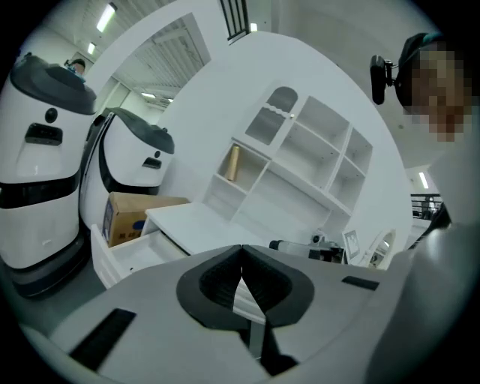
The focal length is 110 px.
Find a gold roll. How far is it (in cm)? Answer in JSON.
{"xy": [234, 163], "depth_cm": 72.7}
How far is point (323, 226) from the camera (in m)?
0.837
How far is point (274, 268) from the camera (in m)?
0.062
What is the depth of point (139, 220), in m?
0.459
